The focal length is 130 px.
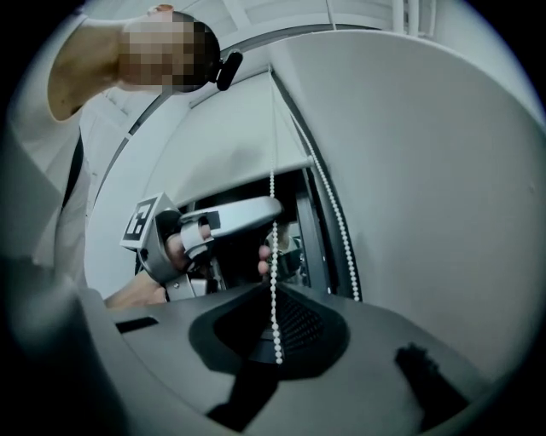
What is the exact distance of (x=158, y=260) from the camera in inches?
3.92

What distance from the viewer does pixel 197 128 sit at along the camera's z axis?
1.718 feet

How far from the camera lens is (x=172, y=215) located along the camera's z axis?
0.117 m

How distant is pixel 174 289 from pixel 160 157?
84.6 cm

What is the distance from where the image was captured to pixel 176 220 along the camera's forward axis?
12.2 cm

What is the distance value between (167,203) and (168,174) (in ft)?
1.552

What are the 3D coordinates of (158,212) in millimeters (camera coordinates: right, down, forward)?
(-120, -5, 108)

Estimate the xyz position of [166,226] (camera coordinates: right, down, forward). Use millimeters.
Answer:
(-119, 10, 119)

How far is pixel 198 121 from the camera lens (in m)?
0.572

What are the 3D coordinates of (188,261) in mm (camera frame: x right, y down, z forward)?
(-93, 49, 122)

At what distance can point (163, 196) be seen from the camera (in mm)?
122

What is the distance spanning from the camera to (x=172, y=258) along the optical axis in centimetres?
11.2

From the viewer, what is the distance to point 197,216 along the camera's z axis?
12.0 centimetres

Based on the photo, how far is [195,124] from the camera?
561 millimetres

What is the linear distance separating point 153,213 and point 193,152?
439 millimetres
